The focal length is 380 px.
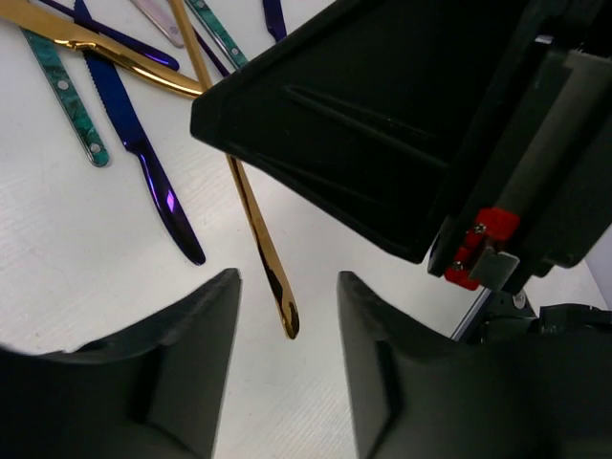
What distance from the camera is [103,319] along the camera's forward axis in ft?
0.827

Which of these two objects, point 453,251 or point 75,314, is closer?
point 453,251

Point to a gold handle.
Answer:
(258, 238)

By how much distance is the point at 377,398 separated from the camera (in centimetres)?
7.4

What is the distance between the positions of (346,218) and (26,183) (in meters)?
0.241

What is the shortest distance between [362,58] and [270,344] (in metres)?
0.270

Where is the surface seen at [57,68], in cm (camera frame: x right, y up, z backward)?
(-16.4, 11.2, -24.8)

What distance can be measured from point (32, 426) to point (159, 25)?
32.2 cm

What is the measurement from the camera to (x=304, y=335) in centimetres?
33.1

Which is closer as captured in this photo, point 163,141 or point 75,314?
point 75,314

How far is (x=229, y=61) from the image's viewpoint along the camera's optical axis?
324 mm

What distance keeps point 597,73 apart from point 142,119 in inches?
11.24

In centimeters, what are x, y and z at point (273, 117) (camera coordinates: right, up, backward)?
(-0.8, 3.0, -9.6)

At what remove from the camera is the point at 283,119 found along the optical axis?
9.4cm

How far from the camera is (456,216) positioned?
78mm

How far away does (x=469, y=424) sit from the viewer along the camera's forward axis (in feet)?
0.138

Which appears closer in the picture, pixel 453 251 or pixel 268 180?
pixel 453 251

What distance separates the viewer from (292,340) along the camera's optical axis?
12.76 inches
